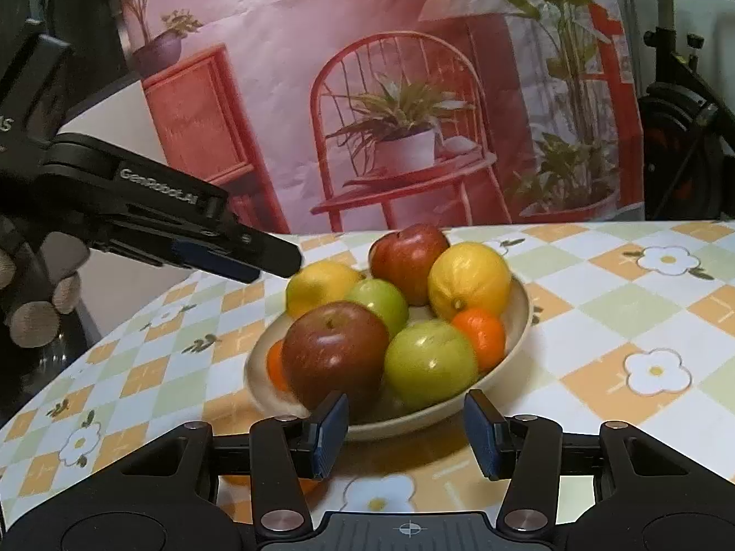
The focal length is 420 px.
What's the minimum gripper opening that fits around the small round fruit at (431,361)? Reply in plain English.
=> The small round fruit at (431,361) is approximately 44 mm in width.
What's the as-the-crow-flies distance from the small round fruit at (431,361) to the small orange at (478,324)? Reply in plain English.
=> The direct distance between the small round fruit at (431,361) and the small orange at (478,324) works out to 46 mm.
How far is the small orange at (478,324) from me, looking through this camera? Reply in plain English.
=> In camera coordinates, the small orange at (478,324) has a depth of 226 mm.
